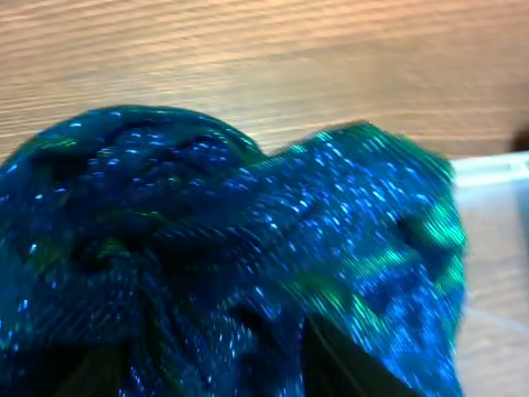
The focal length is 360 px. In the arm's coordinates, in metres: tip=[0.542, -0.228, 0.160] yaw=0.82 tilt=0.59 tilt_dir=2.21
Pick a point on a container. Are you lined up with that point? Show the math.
Container: at (510, 183)
Spot straight below the gripper: (184, 274)
Error right in the image ~ 0.263 m
Error up in the image ~ 0.073 m
Image right, in the arm's axes = (cos(yaw), sin(yaw)) = (cos(0.82), sin(0.82)) = (0.682, 0.731)
Image up, in the arm's axes = (-sin(yaw), cos(yaw)) = (-0.731, 0.682)
Move = error right * image right + error up * image up = 0.263 * (0.682, 0.731) + 0.073 * (-0.731, 0.682) = (0.126, 0.242) m
Target = tip + move = (0.542, -0.228) + (0.126, 0.242) = (0.668, 0.014) m
Length of the move = sqrt(0.126**2 + 0.242**2) = 0.273 m
Lined up (within 0.02 m)? 0.273 >= 0.02, so no
